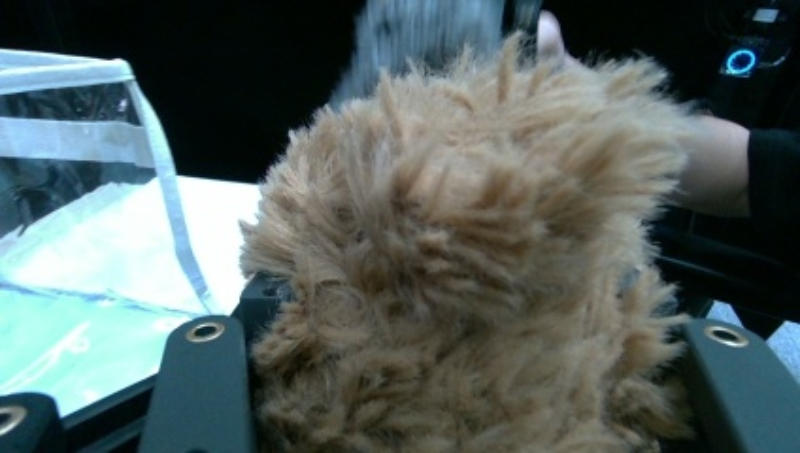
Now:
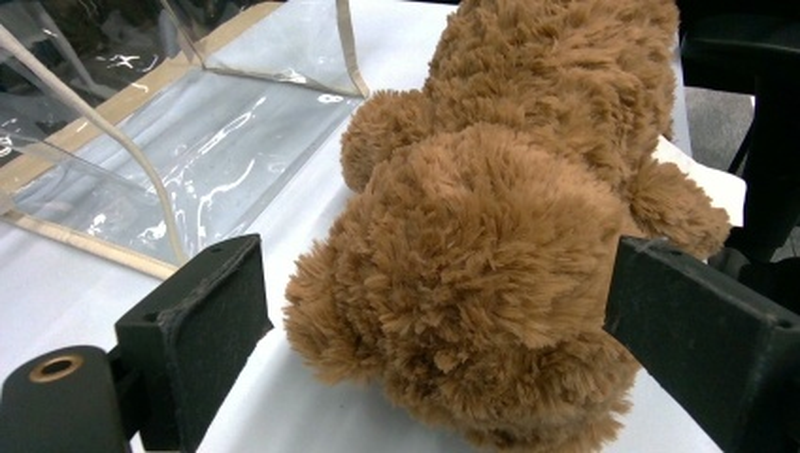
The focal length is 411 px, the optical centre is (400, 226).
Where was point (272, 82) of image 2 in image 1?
[98, 300]
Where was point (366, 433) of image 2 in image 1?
out of view
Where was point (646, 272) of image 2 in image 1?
on the gripper
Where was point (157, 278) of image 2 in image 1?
out of view
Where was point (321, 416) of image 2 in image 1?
out of view
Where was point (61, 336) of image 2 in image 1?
out of view
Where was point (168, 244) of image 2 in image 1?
out of view
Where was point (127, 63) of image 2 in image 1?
out of view
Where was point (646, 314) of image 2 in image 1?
on the gripper
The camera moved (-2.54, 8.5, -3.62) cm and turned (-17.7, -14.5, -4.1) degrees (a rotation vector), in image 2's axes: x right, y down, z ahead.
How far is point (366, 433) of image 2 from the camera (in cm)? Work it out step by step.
Same point in image 1: out of view, so can't triangulate
Depth by eye ≈ 20.1 cm
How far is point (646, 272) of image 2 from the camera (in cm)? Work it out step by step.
Same point in image 1: it moves with the camera, so can't triangulate
Depth by eye ≈ 7.6 cm
